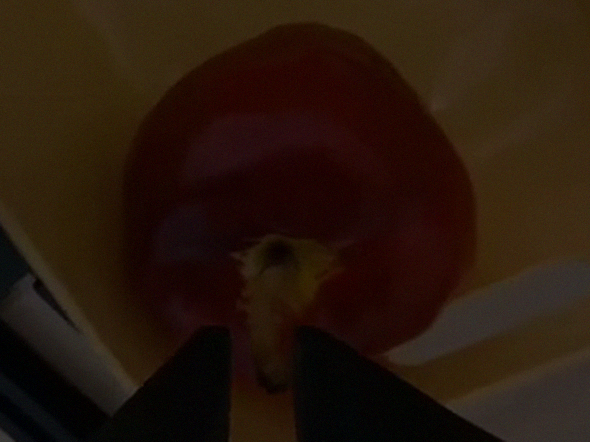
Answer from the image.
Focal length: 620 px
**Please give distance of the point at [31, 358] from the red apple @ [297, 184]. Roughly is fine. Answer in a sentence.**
The red apple @ [297, 184] lies at a distance from the point at [31, 358] of about 16 cm.

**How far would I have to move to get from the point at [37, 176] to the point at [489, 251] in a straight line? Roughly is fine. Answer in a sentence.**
The vector from the point at [37, 176] to the point at [489, 251] has a length of 11 cm.

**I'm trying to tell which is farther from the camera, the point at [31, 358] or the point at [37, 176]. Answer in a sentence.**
Of the point at [31, 358] and the point at [37, 176], the more distant from the viewpoint is the point at [31, 358].

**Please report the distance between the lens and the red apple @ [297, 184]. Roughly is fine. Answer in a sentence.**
The red apple @ [297, 184] is at a depth of 11 cm.

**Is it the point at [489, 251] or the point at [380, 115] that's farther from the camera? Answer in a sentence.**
When the point at [489, 251] and the point at [380, 115] are compared by camera distance, the farther is the point at [489, 251].

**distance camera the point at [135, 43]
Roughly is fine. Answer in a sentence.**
The camera sees the point at [135, 43] at a depth of 18 cm.

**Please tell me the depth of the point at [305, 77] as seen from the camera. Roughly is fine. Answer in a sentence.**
Looking through the camera, the point at [305, 77] is about 11 cm away.

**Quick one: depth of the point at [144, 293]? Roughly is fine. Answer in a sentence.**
In this image, the depth of the point at [144, 293] is roughly 13 cm.

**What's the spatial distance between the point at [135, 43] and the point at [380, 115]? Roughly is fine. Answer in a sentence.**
As the crow flies, the point at [135, 43] to the point at [380, 115] is 9 cm.

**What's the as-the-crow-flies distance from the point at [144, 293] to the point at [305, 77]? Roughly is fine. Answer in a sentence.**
The distance of the point at [144, 293] from the point at [305, 77] is about 5 cm.

